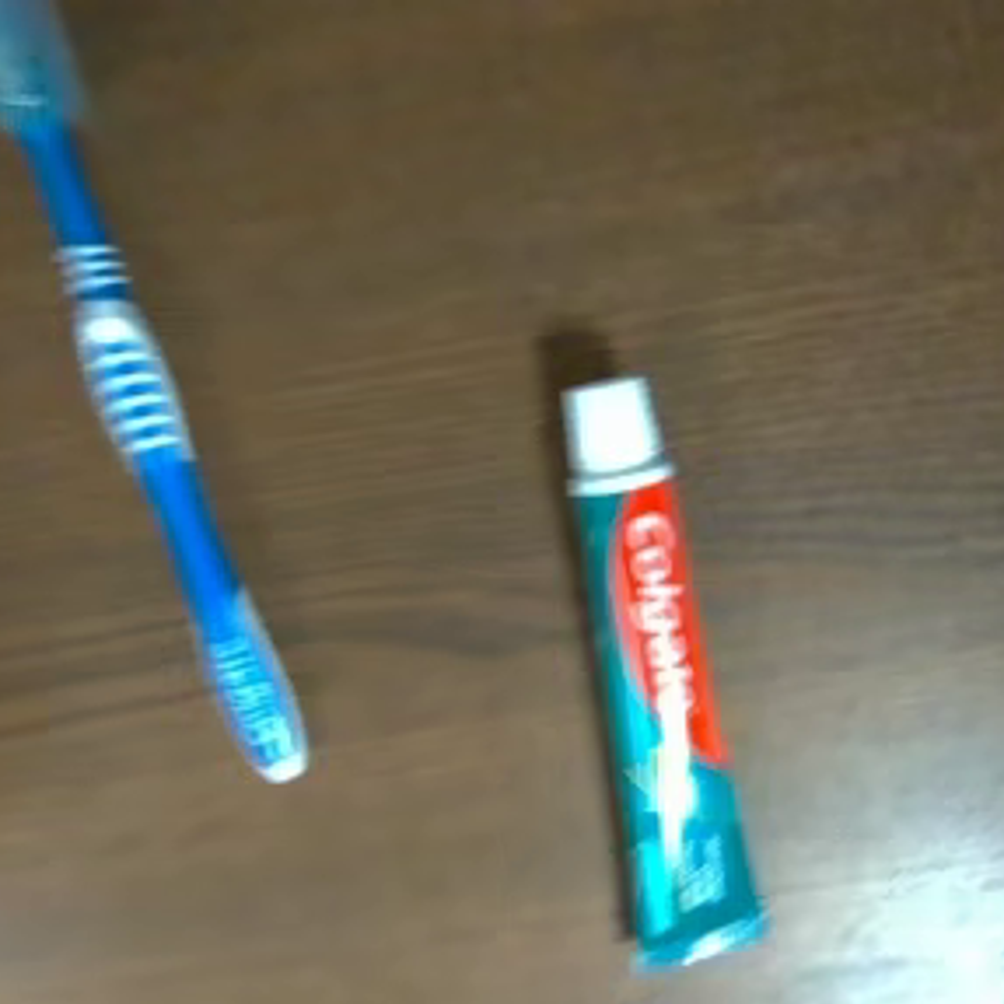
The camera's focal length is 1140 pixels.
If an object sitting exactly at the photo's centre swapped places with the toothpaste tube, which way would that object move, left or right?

right

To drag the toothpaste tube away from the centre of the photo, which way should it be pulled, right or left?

right

